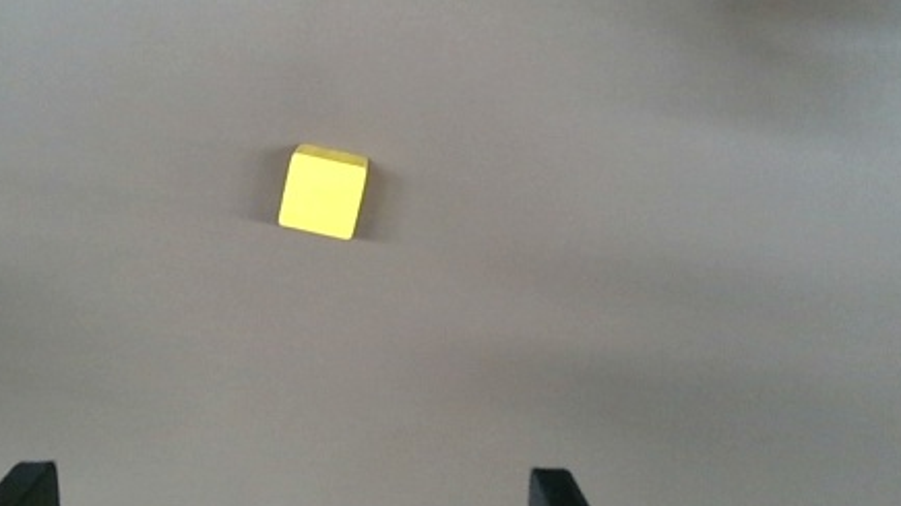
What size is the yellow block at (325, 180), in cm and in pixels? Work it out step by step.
True span ≈ 5.6 cm
Edge pixels: (315, 231), (333, 148)
Span in pixels = √((333 − 315)² + (231 − 148)²) = 85 px
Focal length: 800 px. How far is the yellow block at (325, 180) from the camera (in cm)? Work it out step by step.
Depth = focal length × true span ÷ span in pixels = 800 × 5.6 ÷ 85 = 52.7 cm
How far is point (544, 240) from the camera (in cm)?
56.7
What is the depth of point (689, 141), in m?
0.549
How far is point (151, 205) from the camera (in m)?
0.572
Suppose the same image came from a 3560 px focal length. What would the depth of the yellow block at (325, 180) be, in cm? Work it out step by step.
Depth = focal length × true span ÷ span in pixels = 3560 × 5.6 ÷ 85 = 234.5 cm
